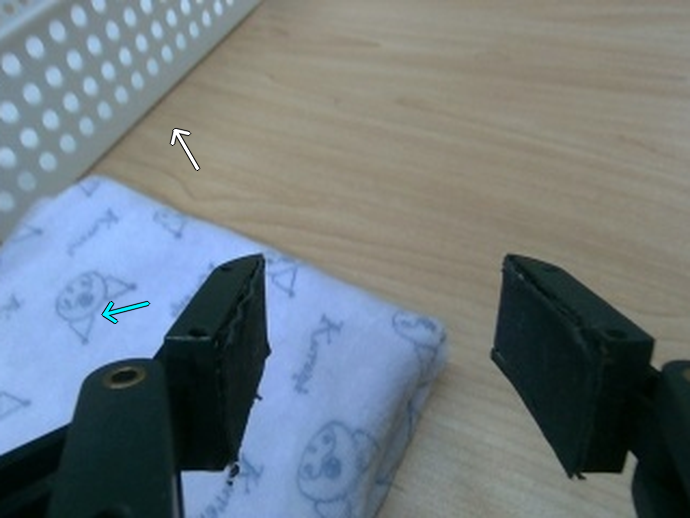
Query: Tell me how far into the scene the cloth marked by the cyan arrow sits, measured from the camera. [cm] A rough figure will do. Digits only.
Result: 17
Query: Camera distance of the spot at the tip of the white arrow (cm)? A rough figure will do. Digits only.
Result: 28
